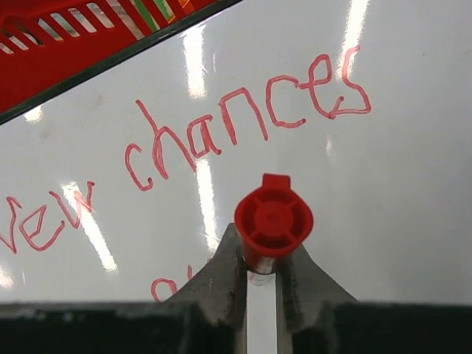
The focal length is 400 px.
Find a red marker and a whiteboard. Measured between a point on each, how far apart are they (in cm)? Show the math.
Red marker: at (272, 217), depth ≈ 7.7 cm
Whiteboard: at (445, 177), depth ≈ 20.4 cm
Difference across the image ≈ 9.0 cm
Depth difference = 20.4 − 7.7 = 12.7 cm
Straight-line distance = √(difference across the image² + depth difference²) = √(9.0² + 12.7²) = 15.6 cm
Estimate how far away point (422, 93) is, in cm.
20.0
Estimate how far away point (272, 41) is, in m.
0.201
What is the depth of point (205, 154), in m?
0.213
